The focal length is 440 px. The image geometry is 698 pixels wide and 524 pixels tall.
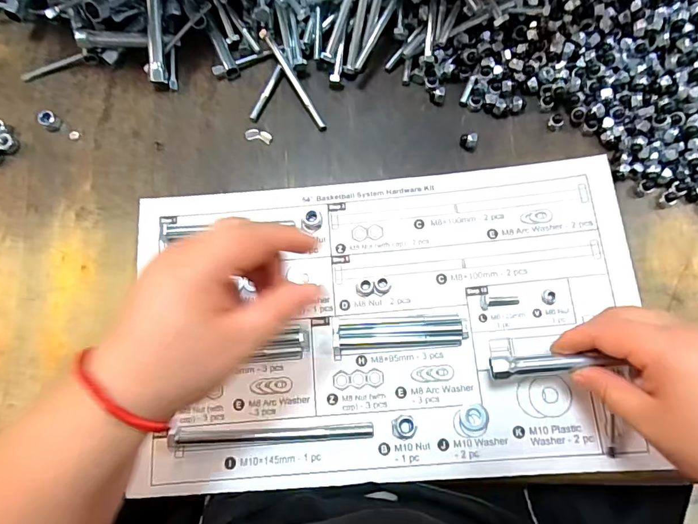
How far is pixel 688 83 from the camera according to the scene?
1.179ft

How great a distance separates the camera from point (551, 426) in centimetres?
32.5

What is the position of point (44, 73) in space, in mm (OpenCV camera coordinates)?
(-294, -182, 427)

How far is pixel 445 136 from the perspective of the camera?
1.304 feet

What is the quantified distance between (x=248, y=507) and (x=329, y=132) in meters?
0.308

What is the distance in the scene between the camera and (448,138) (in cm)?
39.7

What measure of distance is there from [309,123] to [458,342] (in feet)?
0.759

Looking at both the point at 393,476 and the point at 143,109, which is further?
the point at 143,109

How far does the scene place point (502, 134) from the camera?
1.304ft

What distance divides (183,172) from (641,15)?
0.416 metres

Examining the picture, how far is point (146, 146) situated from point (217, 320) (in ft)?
0.859

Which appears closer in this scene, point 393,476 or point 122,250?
point 393,476

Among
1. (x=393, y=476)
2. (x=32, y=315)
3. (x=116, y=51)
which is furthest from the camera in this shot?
(x=116, y=51)

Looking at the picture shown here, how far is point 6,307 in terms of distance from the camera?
37.3cm

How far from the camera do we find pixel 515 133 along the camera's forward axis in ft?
1.304

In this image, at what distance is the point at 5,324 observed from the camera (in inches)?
14.53

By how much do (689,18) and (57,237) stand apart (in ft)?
1.862

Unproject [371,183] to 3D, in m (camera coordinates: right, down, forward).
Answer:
(0.020, -0.069, 0.387)

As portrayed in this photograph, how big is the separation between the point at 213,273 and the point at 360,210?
0.609 feet

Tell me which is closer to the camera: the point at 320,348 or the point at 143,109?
the point at 320,348

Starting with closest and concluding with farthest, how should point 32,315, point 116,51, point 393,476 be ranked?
point 393,476 < point 32,315 < point 116,51

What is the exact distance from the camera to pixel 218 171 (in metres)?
0.401

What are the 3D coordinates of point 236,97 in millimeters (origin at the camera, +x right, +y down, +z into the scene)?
(-105, -154, 414)
